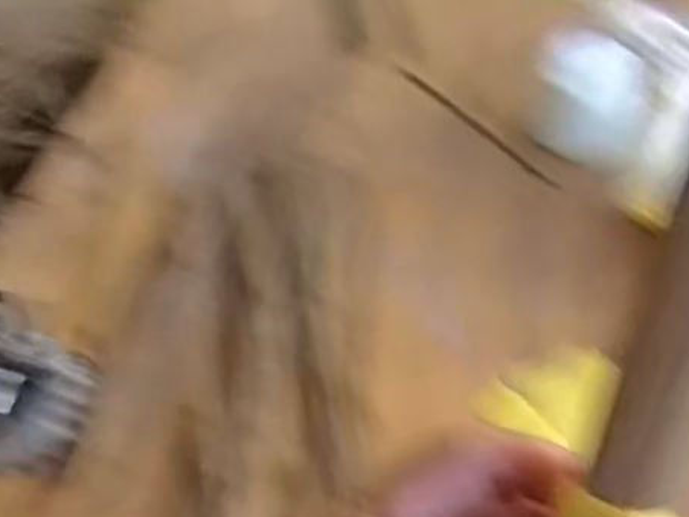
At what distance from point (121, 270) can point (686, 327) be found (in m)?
0.439

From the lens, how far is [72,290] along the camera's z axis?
1.935 feet

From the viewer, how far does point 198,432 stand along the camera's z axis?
525 millimetres

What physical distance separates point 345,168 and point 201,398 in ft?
0.698

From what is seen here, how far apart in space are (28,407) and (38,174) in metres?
0.217

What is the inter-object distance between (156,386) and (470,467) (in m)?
0.333

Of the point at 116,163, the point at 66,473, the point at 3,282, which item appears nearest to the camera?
the point at 66,473

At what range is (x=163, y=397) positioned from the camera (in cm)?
54.2

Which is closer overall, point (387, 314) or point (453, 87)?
point (387, 314)

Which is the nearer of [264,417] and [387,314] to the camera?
[264,417]

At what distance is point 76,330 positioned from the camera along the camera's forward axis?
576 millimetres

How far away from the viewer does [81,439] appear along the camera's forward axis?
1.716 feet

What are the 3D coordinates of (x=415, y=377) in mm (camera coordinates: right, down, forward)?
(38, 65, 580)

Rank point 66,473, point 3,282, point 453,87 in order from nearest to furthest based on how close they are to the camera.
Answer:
point 66,473 < point 3,282 < point 453,87

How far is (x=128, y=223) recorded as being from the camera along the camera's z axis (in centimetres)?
63.5

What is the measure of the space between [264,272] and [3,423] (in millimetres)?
174

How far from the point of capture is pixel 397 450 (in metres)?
0.541

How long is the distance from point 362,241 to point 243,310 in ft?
0.313

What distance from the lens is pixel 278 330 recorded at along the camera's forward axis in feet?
1.912

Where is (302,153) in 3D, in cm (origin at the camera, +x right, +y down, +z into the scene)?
(-2.8, -7.0, 69.3)

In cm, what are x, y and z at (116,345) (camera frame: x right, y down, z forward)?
(-12.8, 4.9, 57.5)

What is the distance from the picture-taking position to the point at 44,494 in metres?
0.503

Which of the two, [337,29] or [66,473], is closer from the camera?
[66,473]
